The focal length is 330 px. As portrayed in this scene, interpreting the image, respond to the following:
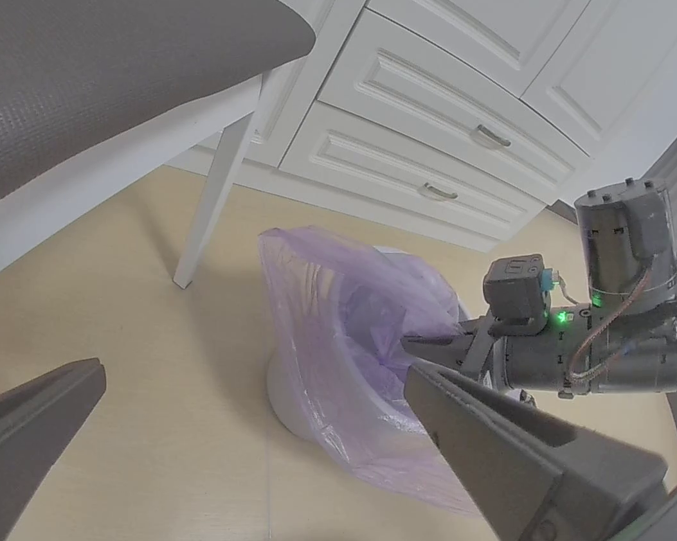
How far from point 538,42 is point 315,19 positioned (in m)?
0.442

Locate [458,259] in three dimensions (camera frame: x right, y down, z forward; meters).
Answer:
(0.360, -0.026, 1.017)

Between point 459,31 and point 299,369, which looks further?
point 459,31

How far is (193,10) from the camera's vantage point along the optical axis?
133mm

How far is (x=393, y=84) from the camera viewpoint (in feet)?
1.807

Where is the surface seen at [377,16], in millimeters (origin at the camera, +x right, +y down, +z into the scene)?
(83, -392, 440)

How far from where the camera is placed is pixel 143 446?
1.205 feet

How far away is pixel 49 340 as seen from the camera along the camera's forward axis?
35.0 cm

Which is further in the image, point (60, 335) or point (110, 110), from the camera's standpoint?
point (60, 335)

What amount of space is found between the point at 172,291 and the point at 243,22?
1.462 ft

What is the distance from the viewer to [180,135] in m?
0.185

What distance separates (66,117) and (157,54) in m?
0.052

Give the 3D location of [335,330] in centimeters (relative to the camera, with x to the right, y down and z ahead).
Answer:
(-0.2, 5.8, 33.1)

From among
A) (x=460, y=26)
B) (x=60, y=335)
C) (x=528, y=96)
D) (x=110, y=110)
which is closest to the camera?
(x=110, y=110)

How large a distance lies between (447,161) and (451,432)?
0.744 m

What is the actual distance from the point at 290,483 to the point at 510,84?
2.607 feet

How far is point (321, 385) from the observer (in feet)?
1.108

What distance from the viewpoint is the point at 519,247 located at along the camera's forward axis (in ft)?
4.403

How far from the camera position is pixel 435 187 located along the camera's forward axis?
80.8 cm

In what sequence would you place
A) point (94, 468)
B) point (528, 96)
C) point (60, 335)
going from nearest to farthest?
point (94, 468), point (60, 335), point (528, 96)

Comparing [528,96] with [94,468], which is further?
[528,96]

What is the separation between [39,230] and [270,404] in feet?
1.475

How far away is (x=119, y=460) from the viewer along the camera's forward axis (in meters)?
0.341
